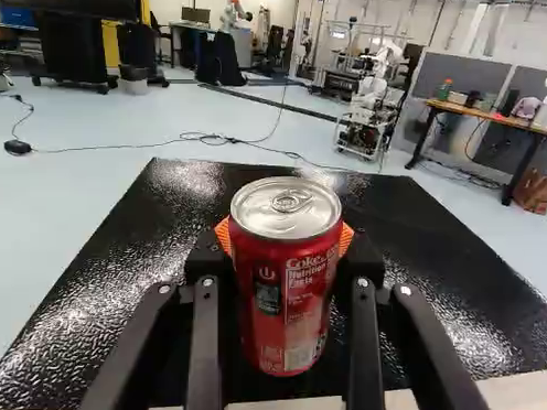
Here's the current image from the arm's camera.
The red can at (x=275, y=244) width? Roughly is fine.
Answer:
~47 millimeters
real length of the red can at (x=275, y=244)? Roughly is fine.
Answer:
~118 millimeters
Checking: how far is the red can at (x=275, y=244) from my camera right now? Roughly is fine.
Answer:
~111 millimeters
